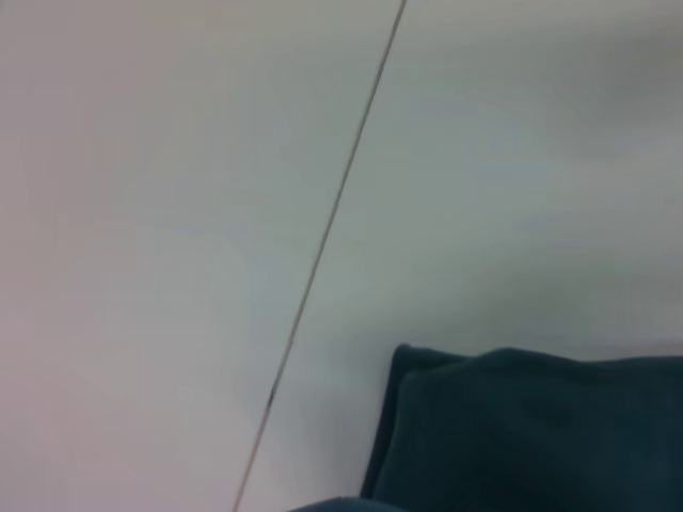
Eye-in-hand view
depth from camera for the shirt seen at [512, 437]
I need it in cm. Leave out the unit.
33.9
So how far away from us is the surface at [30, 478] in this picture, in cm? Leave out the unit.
49.9
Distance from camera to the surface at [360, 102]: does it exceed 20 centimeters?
yes
